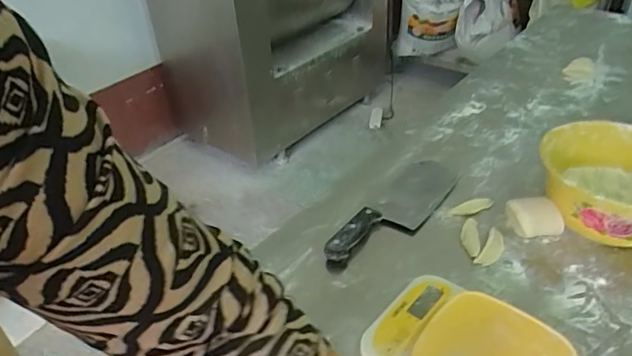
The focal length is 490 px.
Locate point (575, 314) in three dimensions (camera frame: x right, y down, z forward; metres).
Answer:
(0.301, 0.159, 0.570)

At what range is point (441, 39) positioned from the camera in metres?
2.402

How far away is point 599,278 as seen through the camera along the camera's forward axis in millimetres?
608

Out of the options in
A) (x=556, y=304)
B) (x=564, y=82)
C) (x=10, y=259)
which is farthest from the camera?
(x=564, y=82)

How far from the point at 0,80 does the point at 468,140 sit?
2.593 ft

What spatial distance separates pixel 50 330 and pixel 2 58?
1464 millimetres

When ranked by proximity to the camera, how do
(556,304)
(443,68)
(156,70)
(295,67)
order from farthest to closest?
(443,68)
(156,70)
(295,67)
(556,304)

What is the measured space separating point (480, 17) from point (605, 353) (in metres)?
2.010

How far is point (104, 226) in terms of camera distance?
225mm

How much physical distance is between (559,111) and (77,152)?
93.7cm

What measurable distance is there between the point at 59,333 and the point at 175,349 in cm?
138.6

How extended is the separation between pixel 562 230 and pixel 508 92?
0.423 m

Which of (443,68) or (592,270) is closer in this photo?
(592,270)

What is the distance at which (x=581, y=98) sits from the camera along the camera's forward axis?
0.966 metres

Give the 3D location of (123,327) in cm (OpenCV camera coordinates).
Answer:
(-9.8, 7.6, 25.2)

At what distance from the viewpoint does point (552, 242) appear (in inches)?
25.87

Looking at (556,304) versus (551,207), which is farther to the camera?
(551,207)

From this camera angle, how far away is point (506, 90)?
3.313 ft

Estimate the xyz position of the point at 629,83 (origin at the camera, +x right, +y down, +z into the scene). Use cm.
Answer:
(66.1, -19.9, 104.0)

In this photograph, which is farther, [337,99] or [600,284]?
[337,99]

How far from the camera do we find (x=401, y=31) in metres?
2.426

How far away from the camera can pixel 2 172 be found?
18.9cm

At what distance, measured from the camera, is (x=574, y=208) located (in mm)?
635
